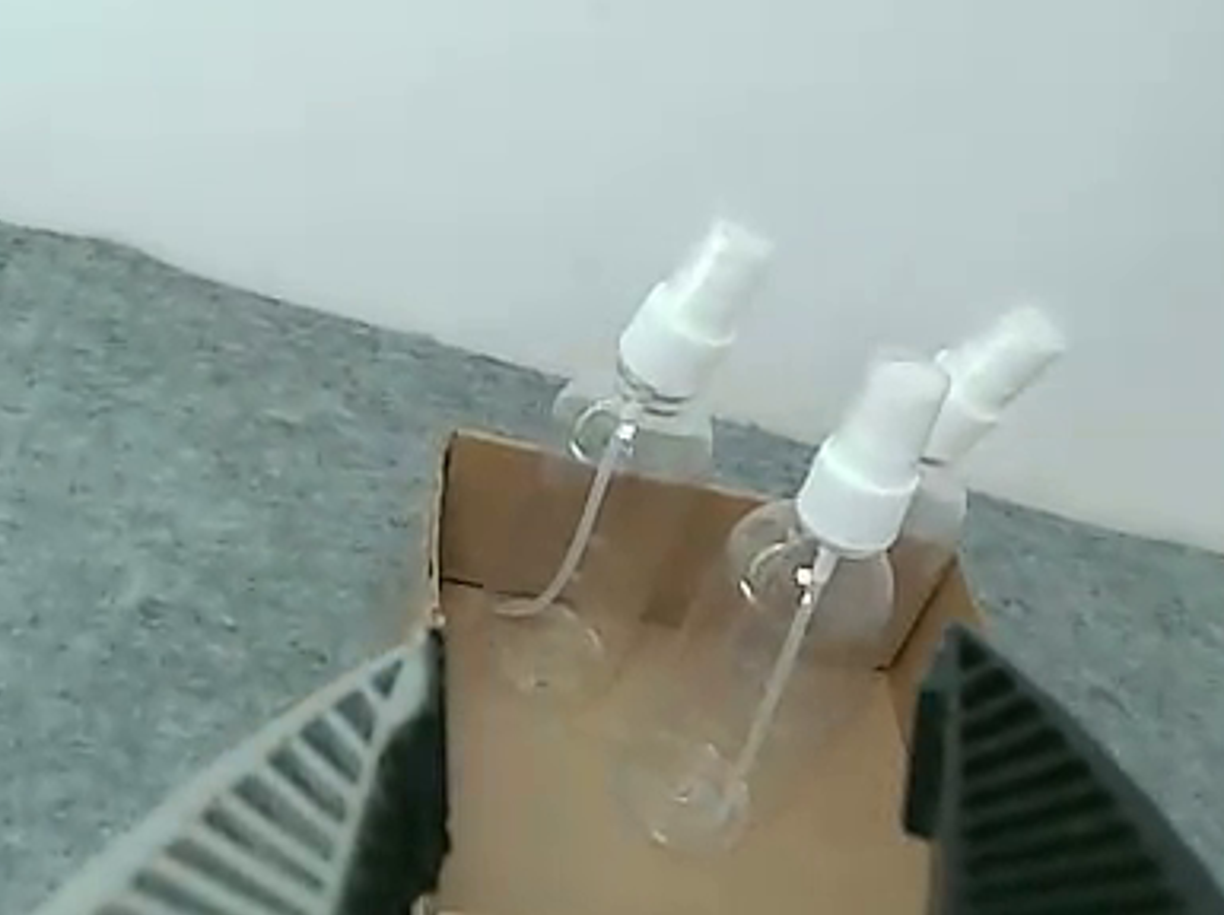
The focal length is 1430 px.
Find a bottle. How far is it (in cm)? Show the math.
Position in the image: (634, 424)
Opposite edges: (543, 694), (697, 247)
Size in the image = sqrt((697 - 543)^2 + (694 - 247)^2) = 473 px
True size ≈ 11.7 cm
Depth = focal length * true size / size in the image = 1430 * 11.7 / 473 = 35.4 cm
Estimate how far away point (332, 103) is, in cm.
48.0
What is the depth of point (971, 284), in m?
0.515
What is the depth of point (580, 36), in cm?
46.0
